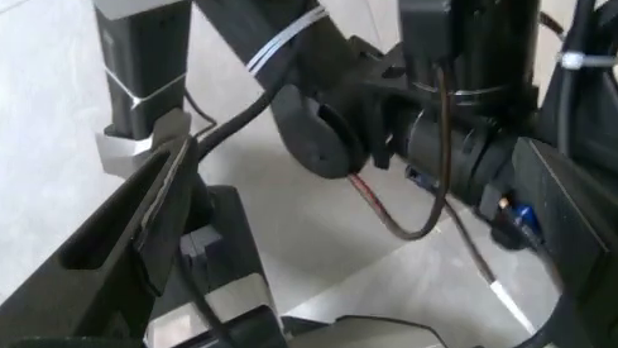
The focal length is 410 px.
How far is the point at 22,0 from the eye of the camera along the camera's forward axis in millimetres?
638

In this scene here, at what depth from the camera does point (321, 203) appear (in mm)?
868

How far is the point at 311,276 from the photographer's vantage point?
98.8 cm

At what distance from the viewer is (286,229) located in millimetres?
886

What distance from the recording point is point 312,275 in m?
0.99

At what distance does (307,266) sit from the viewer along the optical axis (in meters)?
0.97

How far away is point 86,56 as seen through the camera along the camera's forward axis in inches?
27.11
